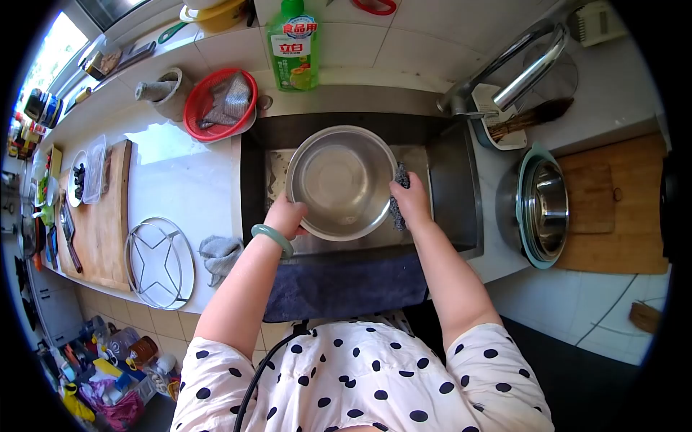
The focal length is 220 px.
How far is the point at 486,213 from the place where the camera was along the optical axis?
18.93 inches

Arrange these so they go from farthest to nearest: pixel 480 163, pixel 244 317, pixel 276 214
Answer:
pixel 480 163
pixel 276 214
pixel 244 317

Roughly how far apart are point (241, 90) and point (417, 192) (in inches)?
15.56

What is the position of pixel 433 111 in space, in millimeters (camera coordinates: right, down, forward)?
(243, -250, 500)

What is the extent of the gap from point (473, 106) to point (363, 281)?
514 mm

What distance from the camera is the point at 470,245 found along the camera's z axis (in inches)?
19.04

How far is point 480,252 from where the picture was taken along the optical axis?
18.73 inches

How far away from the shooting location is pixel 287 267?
0.44 meters

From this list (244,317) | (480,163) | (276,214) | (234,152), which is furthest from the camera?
(480,163)

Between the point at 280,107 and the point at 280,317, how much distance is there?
56.9 cm

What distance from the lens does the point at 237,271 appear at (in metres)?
0.28

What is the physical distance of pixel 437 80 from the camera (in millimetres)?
488

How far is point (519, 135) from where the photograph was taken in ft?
1.51

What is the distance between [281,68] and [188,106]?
0.22 metres

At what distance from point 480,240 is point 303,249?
2.201ft

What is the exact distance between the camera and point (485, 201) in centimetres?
48.4

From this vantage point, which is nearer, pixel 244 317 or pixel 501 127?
pixel 244 317

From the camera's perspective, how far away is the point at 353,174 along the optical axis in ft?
1.55

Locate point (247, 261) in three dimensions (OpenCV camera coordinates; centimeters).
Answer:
(-12.8, 7.5, 28.3)

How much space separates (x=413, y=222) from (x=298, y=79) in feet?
1.17

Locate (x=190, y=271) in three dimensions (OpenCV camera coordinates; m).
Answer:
(-0.320, 0.136, 0.384)
